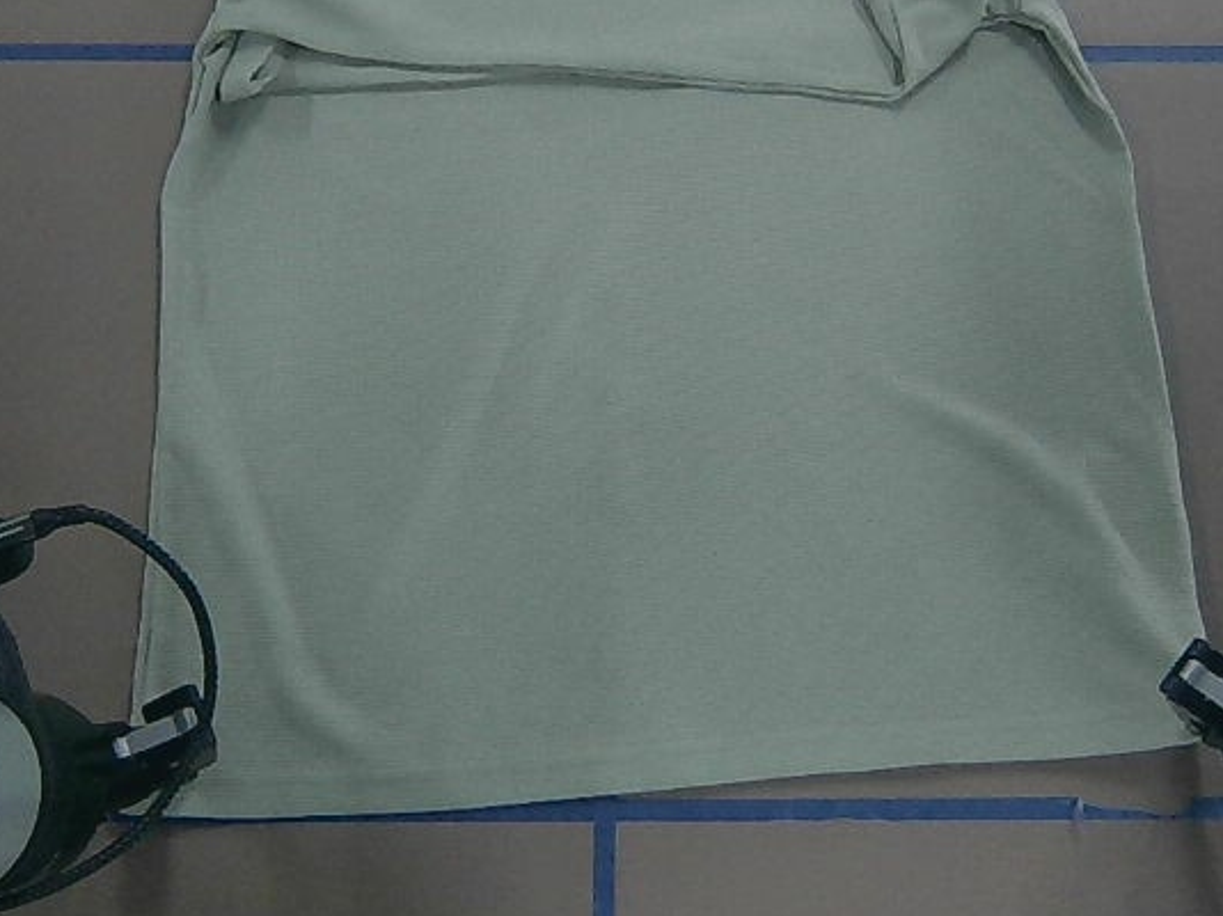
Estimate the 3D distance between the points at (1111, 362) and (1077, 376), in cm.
1.9
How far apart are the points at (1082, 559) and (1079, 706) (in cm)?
7.0
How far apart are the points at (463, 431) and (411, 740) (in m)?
0.152
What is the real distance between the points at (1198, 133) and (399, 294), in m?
0.447
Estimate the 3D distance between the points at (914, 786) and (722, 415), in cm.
20.2
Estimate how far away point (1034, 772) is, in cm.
76.7
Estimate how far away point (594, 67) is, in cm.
88.5
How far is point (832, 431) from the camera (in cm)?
82.1
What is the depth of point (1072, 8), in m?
0.914
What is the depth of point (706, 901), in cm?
74.3
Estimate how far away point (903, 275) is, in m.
0.851
